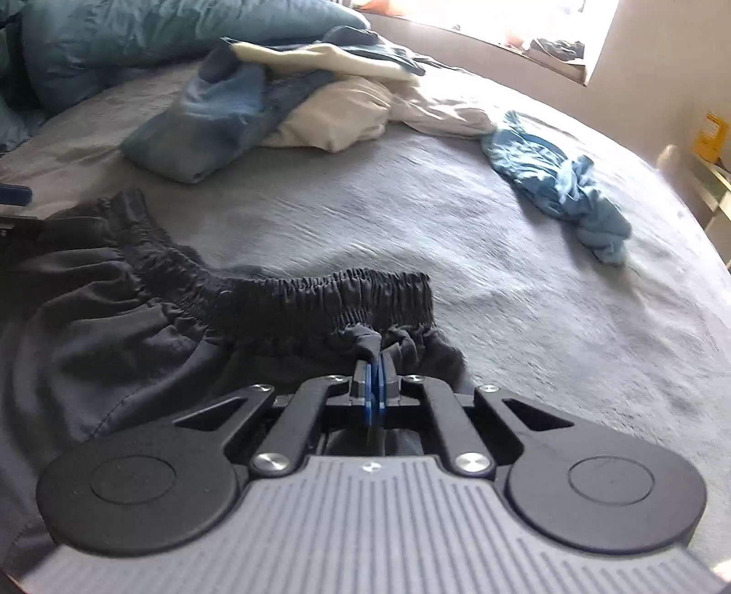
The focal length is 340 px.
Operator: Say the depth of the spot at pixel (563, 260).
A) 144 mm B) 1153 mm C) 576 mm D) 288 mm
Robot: D
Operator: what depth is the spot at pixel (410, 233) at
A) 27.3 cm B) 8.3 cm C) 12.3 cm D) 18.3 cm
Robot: A
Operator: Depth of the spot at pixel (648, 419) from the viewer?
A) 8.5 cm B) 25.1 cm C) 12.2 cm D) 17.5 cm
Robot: D
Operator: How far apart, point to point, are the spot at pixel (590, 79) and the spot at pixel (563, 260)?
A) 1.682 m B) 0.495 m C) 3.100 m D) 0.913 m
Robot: A
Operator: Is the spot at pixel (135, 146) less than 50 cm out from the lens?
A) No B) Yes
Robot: B
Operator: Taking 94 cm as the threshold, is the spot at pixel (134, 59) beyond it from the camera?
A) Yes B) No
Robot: B
